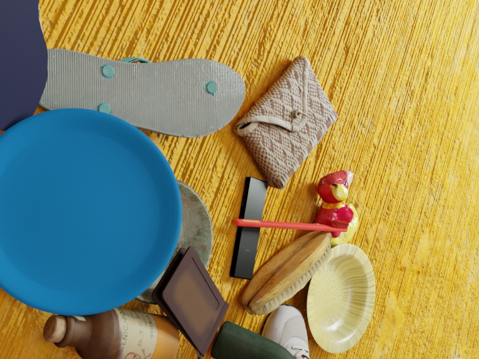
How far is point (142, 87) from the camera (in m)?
0.67
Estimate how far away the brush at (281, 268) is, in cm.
88.0
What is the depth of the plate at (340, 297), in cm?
97.7
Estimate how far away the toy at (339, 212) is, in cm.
95.2
